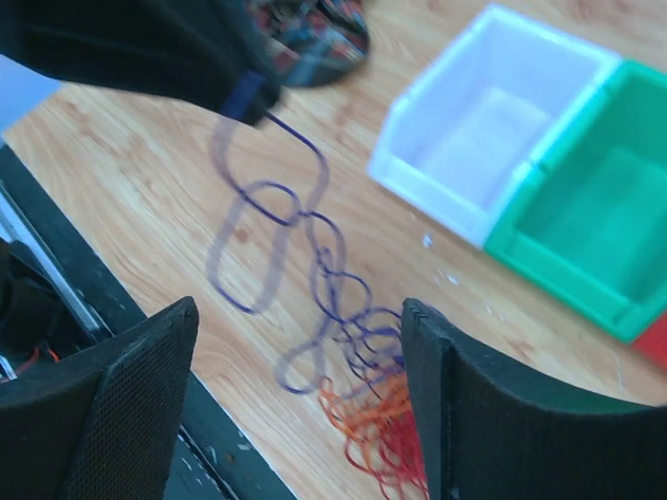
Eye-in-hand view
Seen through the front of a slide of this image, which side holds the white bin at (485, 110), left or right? Right
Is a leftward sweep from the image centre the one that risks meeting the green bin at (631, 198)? No
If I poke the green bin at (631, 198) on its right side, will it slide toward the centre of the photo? Yes
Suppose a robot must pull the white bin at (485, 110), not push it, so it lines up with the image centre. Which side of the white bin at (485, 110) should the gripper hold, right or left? Left
